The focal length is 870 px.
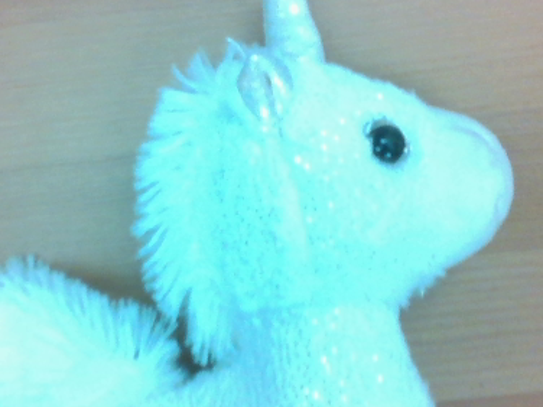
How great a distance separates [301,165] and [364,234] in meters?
0.024

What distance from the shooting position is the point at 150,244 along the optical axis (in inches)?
9.47

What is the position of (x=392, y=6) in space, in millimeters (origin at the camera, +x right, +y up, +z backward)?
(38, 62, -281)

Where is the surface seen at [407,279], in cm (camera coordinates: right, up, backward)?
(3.6, -2.0, -23.4)

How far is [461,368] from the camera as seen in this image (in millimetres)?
278

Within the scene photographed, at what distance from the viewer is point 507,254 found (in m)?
0.280

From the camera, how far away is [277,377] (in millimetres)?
221

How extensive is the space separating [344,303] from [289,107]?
0.053 metres

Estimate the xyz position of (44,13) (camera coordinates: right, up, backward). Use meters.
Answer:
(-0.072, 0.060, -0.276)

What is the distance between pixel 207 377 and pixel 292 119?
0.072 meters

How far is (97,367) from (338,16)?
13.2 cm

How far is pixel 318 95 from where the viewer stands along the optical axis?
229 millimetres

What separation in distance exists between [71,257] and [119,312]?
35 mm

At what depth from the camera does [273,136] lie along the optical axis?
0.736 ft

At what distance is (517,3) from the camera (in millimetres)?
283

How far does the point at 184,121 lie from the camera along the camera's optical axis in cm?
23.8

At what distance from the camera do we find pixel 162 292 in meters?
0.242

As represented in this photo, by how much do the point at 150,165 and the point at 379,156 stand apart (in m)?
0.062
